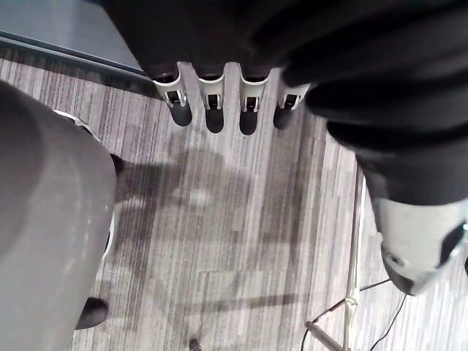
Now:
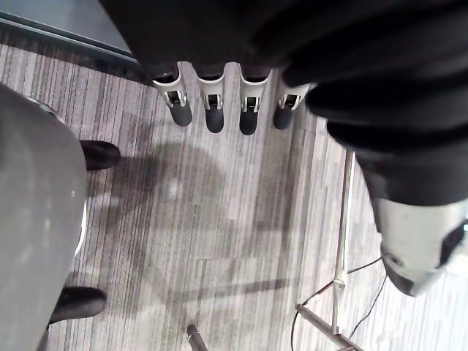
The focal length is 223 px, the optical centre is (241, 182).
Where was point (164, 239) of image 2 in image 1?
[166, 250]
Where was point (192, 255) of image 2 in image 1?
[195, 267]
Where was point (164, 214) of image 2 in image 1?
[166, 225]
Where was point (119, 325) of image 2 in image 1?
[120, 337]
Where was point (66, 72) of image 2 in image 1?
[72, 86]
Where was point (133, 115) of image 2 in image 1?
[136, 126]
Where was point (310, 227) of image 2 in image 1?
[320, 239]
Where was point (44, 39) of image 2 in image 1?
[51, 57]
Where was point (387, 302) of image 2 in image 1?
[408, 321]
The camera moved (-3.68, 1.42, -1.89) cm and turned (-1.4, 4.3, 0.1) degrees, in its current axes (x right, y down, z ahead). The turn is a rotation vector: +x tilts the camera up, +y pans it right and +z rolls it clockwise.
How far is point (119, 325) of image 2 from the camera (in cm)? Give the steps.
Same point in image 1: (120, 337)
Lens distortion: small
With the camera's turn undone = (120, 337) rotated by (1.4, -4.3, -0.1) degrees = (100, 336)
Disparity in x = 100 − 119 = -19 px
Pixels from centre = 100 − 241 = -141 px
Depth = (focal length × move right − pixels from centre × move ahead) ÷ disparity = (223 × (-3.68) − (-141) × (-1.89)) ÷ (-19) = (-820.64 − 266.49) ÷ (-19) = -1087.13 ÷ (-19) = 57.2 cm
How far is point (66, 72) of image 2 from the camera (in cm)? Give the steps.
Same point in image 1: (72, 86)
Lens distortion: small
With the camera's turn undone = (72, 86) rotated by (1.4, -4.3, -0.1) degrees = (42, 73)
Disparity in x = 42 − 66 = -24 px
Pixels from centre = 42 − 241 = -199 px
Depth = (focal length × move right − pixels from centre × move ahead) ÷ disparity = (223 × (-3.68) − (-199) × (-1.89)) ÷ (-24) = (-820.64 − 376.11) ÷ (-24) = -1196.75 ÷ (-24) = 49.9 cm
